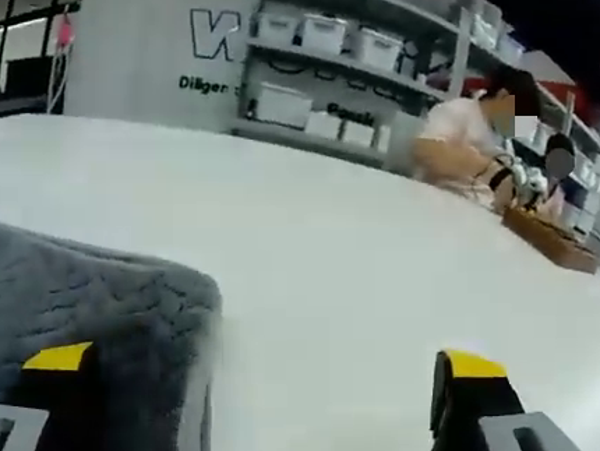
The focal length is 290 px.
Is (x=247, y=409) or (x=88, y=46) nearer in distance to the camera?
(x=247, y=409)

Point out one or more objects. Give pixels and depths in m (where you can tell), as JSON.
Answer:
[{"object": "wooden tray", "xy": [556, 239]}, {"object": "seated person", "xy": [465, 143], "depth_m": 0.902}]

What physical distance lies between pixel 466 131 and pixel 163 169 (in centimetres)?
99.1

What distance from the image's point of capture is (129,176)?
33.5cm

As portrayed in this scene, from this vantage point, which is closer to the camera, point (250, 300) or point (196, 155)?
point (250, 300)

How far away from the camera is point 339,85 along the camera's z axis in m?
2.358

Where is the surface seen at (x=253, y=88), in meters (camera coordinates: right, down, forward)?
(-0.370, -1.160, 2.299)

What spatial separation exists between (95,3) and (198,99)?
1.502 m

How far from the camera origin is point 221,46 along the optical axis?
2.133 m

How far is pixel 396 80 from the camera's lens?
1.771 meters

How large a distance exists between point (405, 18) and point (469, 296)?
2.368m

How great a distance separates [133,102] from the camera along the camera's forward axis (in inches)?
86.17

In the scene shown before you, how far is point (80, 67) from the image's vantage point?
6.183 ft

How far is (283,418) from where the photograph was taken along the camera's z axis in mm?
114

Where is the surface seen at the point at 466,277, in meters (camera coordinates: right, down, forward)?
(0.202, 0.062, 0.312)

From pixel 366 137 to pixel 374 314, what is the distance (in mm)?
2161

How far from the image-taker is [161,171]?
386 mm

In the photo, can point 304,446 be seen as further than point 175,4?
No
